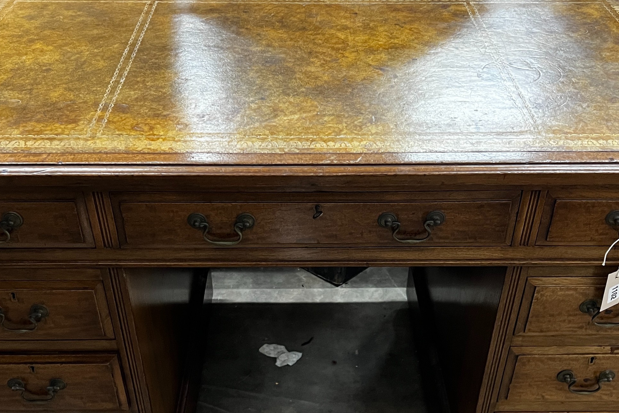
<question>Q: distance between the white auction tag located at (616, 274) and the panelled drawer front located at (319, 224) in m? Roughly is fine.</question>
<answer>0.5</answer>
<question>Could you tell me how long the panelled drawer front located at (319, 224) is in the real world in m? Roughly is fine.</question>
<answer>0.6</answer>
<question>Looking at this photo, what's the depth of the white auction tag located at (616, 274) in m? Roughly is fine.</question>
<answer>1.5</answer>
